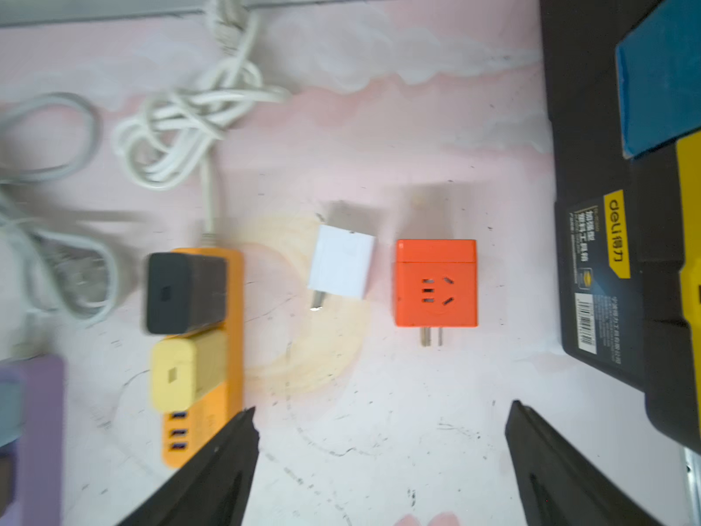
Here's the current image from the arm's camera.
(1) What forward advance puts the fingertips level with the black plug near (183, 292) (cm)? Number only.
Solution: 9.5
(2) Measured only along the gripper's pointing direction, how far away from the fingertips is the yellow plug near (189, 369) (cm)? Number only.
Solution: 7.8
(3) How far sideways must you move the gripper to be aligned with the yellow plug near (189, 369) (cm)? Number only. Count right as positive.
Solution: -12.6
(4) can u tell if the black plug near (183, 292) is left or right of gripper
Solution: left
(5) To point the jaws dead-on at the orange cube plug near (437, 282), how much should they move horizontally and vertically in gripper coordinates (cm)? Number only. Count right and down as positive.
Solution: (4.0, 2.2)
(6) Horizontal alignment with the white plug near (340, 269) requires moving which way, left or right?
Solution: left
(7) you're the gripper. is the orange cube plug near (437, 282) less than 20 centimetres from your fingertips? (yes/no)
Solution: Yes
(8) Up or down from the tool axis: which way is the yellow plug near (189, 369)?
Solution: down
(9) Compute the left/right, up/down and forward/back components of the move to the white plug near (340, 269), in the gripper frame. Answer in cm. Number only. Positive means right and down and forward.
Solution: (-3.4, 2.9, 15.1)
